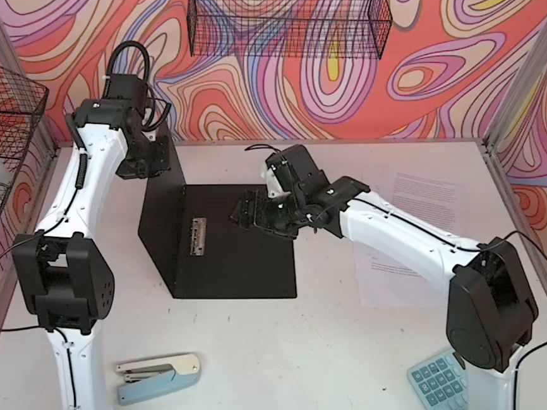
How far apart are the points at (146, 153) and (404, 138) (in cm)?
77.3
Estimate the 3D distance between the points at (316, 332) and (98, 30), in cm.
79.7
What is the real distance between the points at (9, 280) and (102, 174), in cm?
59.9
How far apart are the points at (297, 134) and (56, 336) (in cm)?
85.9
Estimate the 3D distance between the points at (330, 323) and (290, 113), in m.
0.56
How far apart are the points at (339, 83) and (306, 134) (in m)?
0.18
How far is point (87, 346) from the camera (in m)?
0.58
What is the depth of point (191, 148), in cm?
127.4
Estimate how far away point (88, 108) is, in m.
0.66
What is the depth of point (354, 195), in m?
0.65
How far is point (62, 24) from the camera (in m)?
1.01
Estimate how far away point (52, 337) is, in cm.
57.8
